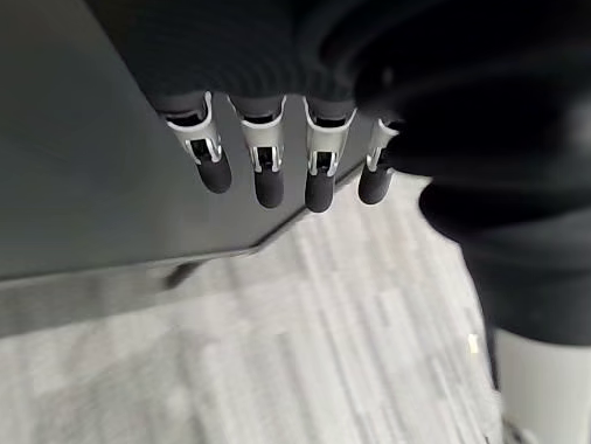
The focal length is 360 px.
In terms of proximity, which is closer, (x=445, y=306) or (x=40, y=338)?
(x=40, y=338)

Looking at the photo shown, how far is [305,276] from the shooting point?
32.09 inches

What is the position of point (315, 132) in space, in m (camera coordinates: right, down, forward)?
(0.008, -0.032, 0.138)

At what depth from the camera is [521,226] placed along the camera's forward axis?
6.0 centimetres

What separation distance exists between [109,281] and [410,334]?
0.70 m

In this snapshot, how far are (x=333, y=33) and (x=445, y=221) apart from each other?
1.57 inches

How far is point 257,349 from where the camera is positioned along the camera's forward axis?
2.217ft

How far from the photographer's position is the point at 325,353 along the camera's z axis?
758 mm

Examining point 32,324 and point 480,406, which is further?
point 480,406

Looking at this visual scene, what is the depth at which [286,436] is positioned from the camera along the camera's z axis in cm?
63.3

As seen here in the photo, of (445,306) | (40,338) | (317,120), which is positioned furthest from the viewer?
(445,306)

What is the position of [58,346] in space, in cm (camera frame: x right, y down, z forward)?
(-33.6, 17.8, 51.5)

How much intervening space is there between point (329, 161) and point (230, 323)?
1.894 feet

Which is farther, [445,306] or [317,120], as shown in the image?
[445,306]

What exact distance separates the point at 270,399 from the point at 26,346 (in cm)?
38.9

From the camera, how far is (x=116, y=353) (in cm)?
54.9

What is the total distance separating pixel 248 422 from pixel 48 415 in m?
0.30

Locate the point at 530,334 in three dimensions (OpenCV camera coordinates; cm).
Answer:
(4.9, 2.3, 7.2)

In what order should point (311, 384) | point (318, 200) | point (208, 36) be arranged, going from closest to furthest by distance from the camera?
point (208, 36)
point (318, 200)
point (311, 384)

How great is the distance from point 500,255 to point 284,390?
0.68 meters

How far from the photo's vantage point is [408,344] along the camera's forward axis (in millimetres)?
891

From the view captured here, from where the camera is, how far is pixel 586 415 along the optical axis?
0.235 ft

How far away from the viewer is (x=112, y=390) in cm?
52.3
